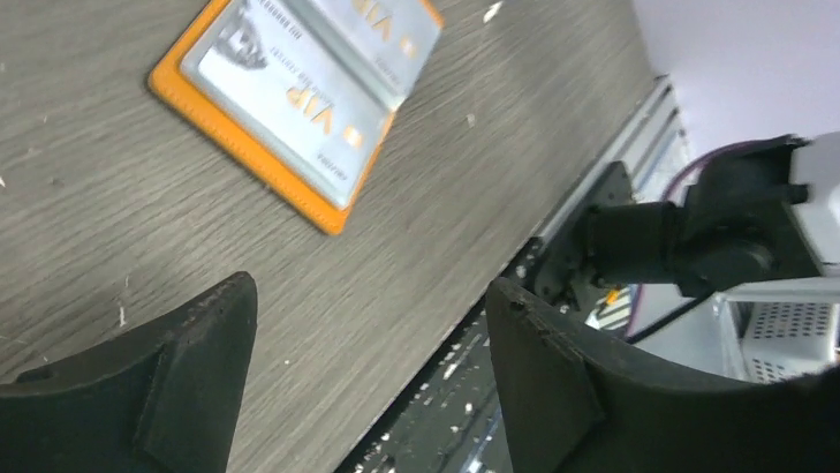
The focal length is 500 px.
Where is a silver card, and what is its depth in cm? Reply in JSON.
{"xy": [257, 64], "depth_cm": 20.9}
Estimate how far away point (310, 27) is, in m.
0.23
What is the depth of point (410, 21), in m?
0.27
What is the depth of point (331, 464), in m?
0.23
